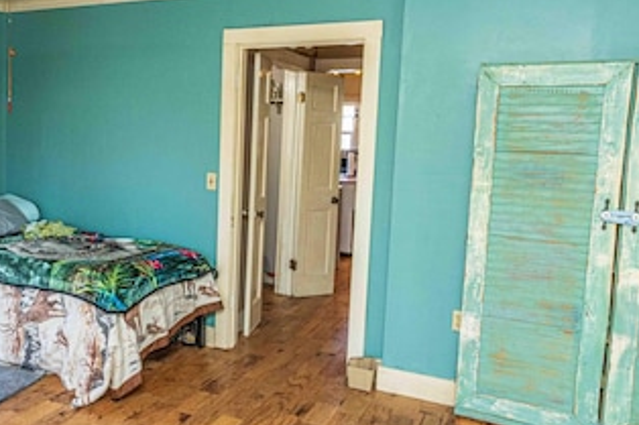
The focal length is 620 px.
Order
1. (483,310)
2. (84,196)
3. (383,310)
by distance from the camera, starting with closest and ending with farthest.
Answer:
1. (483,310)
2. (383,310)
3. (84,196)

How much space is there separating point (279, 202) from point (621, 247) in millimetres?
3447

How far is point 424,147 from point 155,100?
1937mm

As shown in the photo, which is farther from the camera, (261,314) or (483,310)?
(261,314)

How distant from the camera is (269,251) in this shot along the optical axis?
244 inches

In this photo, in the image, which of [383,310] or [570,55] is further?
[383,310]

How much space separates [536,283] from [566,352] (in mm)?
335

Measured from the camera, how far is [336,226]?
6315 mm

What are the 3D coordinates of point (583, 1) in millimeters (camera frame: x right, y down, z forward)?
(1239, -1026, 3225)

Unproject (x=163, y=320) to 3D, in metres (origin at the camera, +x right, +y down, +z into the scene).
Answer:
(-0.97, 0.67, 3.73)

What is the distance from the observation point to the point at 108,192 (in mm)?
4508

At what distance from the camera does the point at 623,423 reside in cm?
301

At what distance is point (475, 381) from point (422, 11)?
1.96 metres

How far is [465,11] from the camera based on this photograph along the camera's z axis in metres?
3.41

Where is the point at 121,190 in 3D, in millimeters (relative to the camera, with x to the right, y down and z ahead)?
(-1504, -169, 4475)

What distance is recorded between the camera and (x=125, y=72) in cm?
434

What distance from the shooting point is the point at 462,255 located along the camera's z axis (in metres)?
3.53

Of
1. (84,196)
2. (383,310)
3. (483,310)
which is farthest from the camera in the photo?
(84,196)

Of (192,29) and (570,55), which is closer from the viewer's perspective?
(570,55)

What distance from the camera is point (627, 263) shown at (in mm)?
2949

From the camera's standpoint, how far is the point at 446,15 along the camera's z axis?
136 inches

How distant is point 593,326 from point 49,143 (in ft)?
12.7

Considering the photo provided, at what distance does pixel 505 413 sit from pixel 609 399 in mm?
445
